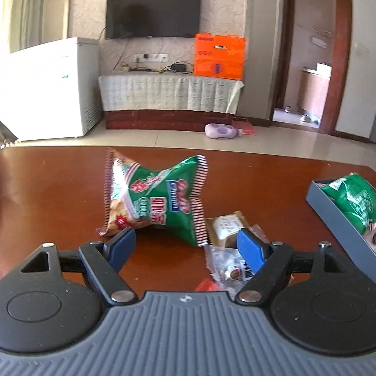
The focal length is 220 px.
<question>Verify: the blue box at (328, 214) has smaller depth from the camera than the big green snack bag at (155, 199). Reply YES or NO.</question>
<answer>NO</answer>
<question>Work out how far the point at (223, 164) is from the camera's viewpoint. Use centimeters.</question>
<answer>44.9 cm</answer>
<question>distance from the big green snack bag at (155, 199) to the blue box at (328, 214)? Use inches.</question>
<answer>10.5 in</answer>
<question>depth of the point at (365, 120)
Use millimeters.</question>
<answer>2222 mm</answer>
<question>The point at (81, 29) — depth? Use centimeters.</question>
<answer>161.1 cm</answer>
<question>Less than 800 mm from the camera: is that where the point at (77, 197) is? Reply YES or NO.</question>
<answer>YES</answer>
